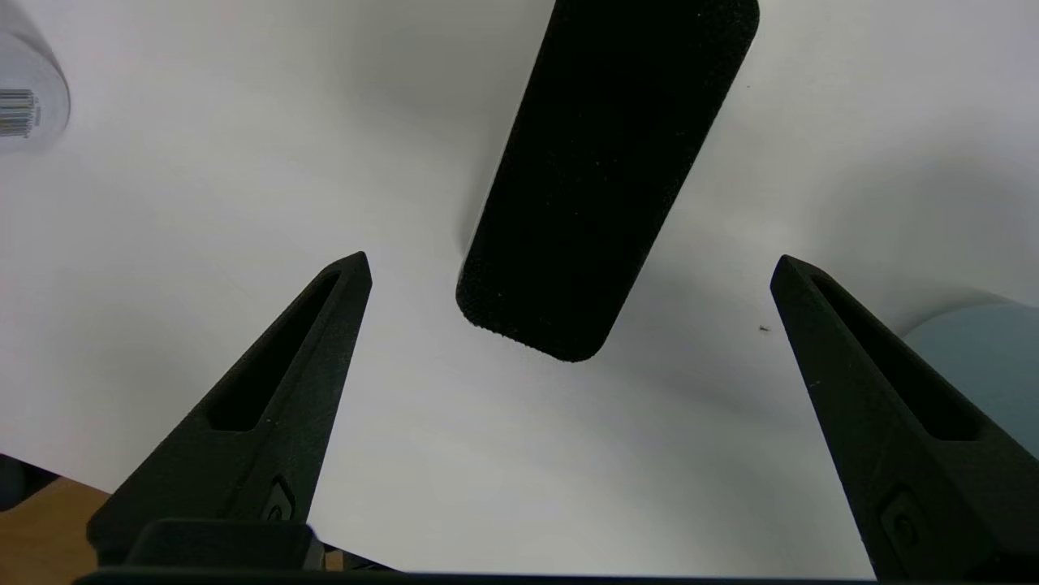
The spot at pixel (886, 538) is 13 centimeters above the table.
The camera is 20 centimeters above the table.
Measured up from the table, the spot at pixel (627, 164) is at 3 centimeters.
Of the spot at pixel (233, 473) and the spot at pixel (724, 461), the spot at pixel (233, 473) is higher.
